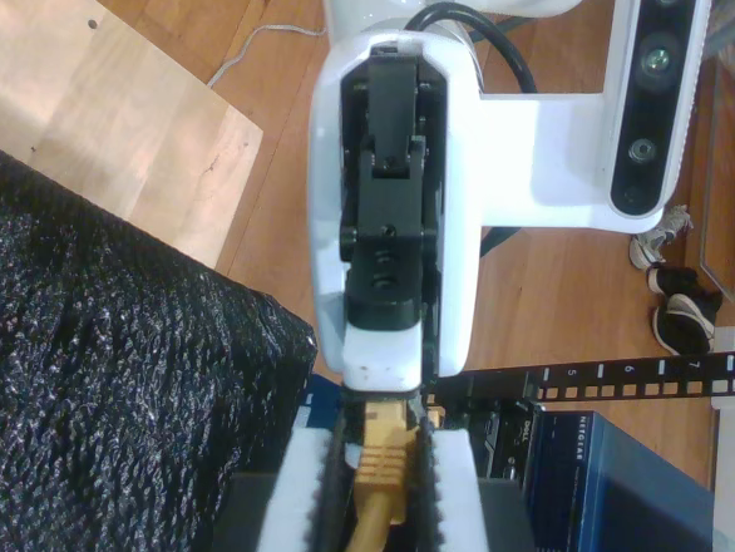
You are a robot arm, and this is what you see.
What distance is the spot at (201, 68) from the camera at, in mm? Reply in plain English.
Close to 1563mm.

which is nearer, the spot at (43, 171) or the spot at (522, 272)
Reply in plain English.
The spot at (43, 171) is nearer.

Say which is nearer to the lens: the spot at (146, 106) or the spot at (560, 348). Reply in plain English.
The spot at (146, 106) is closest.

